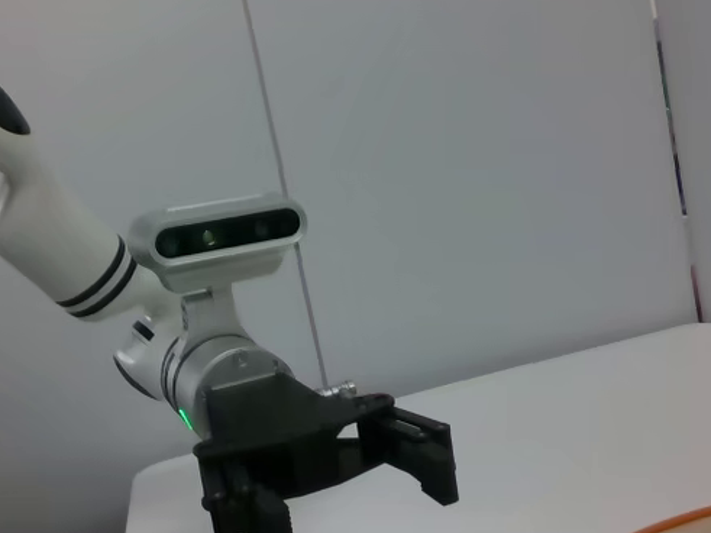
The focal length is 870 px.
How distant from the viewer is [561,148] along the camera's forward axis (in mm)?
912

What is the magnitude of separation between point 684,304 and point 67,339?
63.6cm

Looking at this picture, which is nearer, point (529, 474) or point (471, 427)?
point (529, 474)

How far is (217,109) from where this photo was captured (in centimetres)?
85.4

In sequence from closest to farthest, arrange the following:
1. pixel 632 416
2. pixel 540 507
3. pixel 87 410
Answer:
pixel 540 507
pixel 632 416
pixel 87 410

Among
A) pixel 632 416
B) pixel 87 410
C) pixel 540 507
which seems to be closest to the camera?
pixel 540 507

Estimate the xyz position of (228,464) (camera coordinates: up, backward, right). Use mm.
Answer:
(-87, -390, -56)

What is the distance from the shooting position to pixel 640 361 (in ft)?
2.849

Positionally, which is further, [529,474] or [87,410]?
[87,410]

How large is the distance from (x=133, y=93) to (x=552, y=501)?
0.529m

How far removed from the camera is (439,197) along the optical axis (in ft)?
2.959

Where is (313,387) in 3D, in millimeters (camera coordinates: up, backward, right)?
(-126, -913, -44)

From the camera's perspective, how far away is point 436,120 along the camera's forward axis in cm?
89.0

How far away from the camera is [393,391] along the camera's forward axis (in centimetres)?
92.5

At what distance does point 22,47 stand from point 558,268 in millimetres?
577

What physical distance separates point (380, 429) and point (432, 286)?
0.495 meters

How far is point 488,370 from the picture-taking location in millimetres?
937

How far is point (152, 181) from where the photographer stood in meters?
0.855

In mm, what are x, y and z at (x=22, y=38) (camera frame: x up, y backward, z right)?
(214, -816, -312)

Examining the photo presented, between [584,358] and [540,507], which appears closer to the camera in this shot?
[540,507]

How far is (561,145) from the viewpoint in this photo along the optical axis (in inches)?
35.88

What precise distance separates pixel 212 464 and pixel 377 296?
52.6cm

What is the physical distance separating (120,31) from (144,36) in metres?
0.022
